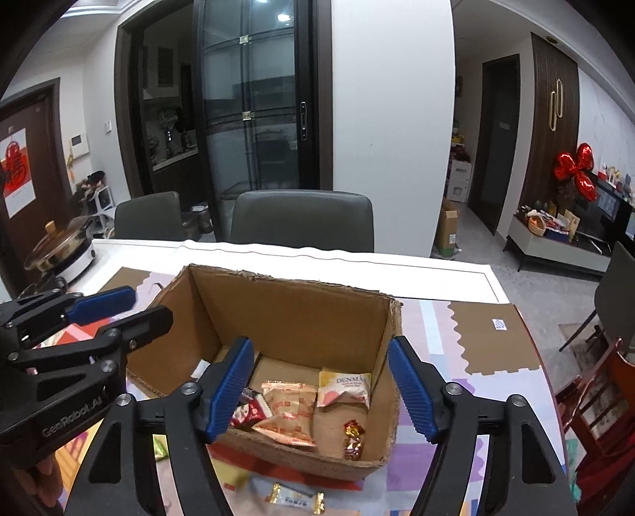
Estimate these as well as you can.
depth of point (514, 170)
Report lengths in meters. 1.70
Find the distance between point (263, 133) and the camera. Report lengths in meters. 1.21
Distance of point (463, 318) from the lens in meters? 0.38
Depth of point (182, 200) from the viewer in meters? 2.07
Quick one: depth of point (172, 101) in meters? 1.95
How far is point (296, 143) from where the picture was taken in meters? 1.23
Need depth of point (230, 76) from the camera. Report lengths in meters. 1.00
